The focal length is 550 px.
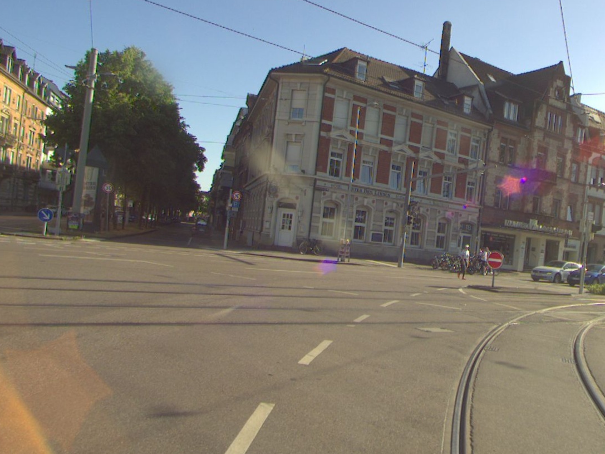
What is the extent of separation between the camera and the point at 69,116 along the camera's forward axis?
1589 inches

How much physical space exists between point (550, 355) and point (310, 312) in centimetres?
419

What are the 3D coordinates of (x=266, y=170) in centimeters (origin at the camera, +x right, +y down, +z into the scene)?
(-239, -389, 4012)

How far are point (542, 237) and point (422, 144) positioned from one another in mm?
15082

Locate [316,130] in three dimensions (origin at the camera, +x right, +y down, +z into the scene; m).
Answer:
(1.02, -5.97, 35.82)

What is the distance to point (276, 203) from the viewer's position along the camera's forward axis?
120ft

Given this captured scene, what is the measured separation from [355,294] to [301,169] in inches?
923

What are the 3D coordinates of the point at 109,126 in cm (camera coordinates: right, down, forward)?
(-1289, -663, 4071)

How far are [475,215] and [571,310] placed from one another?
2866 cm

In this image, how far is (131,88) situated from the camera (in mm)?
41471

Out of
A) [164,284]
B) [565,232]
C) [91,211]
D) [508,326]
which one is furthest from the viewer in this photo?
[565,232]

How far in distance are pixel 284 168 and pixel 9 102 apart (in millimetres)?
47582

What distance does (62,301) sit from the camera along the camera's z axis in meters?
8.83

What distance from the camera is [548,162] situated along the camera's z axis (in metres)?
45.4

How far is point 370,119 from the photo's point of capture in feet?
124

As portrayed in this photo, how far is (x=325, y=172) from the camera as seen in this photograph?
119ft

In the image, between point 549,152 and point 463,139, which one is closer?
point 463,139

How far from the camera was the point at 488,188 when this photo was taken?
43.0 m

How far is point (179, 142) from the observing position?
44.1 meters

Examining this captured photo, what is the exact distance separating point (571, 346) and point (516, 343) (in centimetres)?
101

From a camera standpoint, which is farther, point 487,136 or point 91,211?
point 487,136

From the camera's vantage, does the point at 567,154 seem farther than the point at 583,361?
Yes

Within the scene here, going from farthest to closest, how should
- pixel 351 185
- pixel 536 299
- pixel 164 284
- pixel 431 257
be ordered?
pixel 431 257 → pixel 351 185 → pixel 536 299 → pixel 164 284
